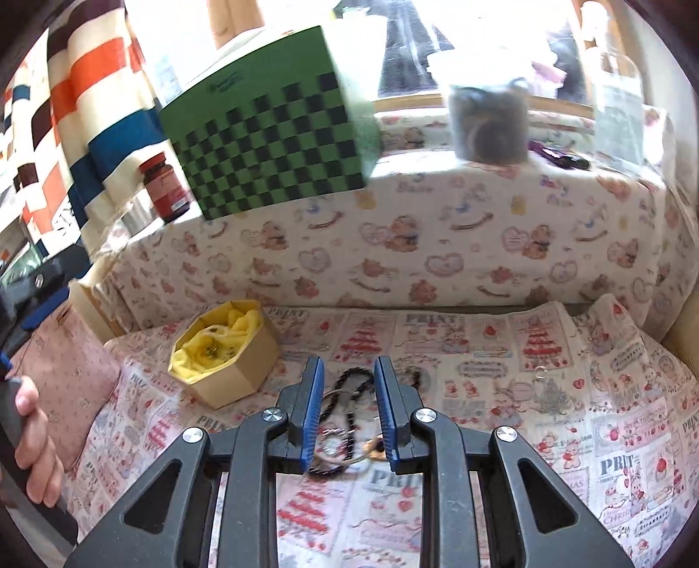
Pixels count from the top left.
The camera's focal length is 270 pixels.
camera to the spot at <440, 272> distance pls 25.5 centimetres
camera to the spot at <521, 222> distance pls 19.7 centimetres
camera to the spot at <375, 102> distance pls 29.1 centimetres
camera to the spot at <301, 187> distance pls 20.3 centimetres
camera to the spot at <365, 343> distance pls 26.3 centimetres
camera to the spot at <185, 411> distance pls 23.0 centimetres
